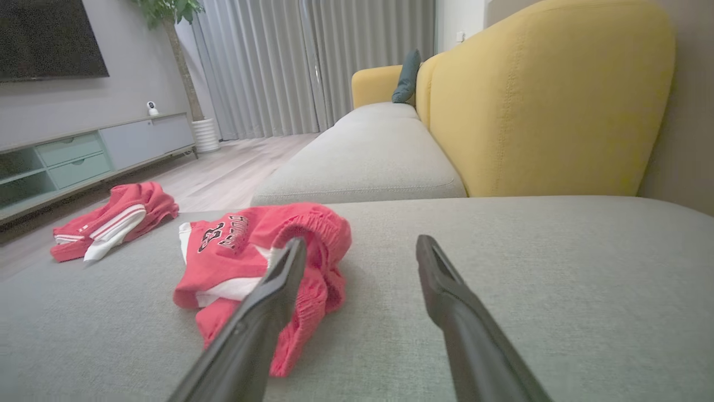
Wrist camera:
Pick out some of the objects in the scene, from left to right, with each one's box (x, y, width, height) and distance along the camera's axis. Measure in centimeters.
red jacket: [50, 182, 129, 80]; 43.9 cm
red jacket: [173, 203, 178, 173]; 25.1 cm
gray curtain: [194, 0, 240, 140]; 355.9 cm
yellow and gray sofa: [252, 0, 422, 205]; 46.9 cm
dark green pillow: [392, 49, 29, 54]; 225.3 cm

